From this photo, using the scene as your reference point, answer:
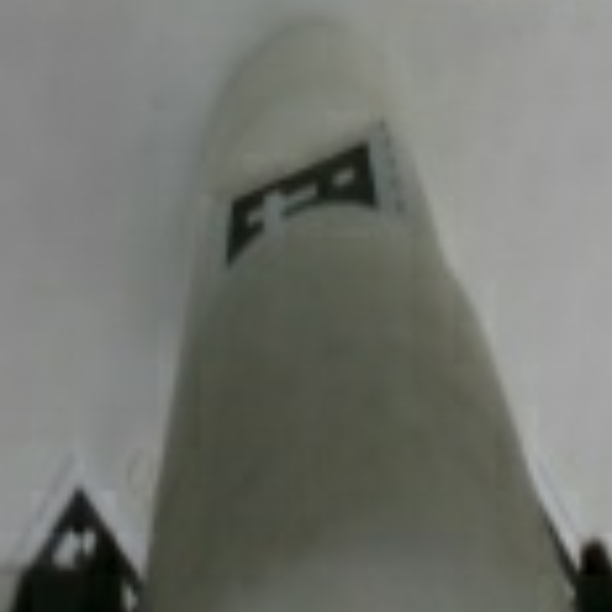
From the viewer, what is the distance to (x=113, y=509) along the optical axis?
16.6cm

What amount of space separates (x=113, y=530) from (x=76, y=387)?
0.73 inches

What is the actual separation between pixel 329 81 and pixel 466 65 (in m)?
0.027

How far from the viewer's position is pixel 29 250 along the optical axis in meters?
0.154

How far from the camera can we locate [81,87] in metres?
0.148

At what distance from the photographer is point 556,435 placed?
6.64 inches

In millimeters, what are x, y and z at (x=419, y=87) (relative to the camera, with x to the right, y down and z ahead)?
(21, -23, 152)

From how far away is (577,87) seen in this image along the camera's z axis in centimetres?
15.3

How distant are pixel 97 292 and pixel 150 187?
0.051ft

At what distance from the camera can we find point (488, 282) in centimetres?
16.1

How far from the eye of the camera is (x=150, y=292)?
0.157 meters

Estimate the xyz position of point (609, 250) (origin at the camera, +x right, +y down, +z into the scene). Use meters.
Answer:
(0.058, -0.006, 0.161)

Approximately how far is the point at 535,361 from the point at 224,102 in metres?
0.067

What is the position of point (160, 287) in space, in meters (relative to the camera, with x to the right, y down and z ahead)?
(-0.027, -0.002, 0.157)

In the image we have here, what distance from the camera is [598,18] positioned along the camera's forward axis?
15.1 cm

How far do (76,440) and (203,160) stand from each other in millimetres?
41

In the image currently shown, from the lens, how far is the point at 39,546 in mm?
167
